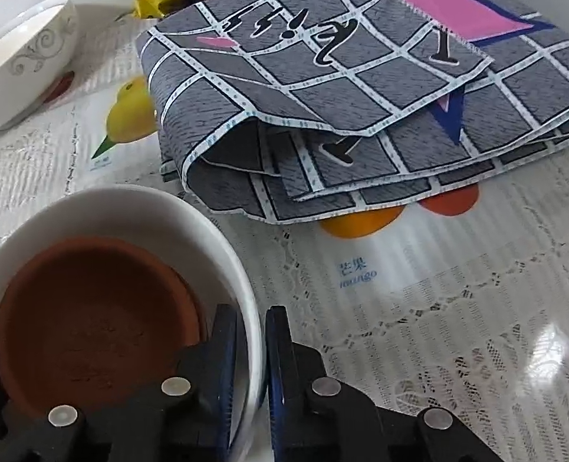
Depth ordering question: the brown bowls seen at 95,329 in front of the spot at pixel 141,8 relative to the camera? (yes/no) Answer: yes
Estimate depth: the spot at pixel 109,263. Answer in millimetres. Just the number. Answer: 115
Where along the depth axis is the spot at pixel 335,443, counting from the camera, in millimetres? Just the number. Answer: 63
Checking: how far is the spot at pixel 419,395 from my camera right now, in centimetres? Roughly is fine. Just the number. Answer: 12
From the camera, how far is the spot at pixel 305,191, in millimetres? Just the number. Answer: 145
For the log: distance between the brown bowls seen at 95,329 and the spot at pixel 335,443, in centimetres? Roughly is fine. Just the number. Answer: 9
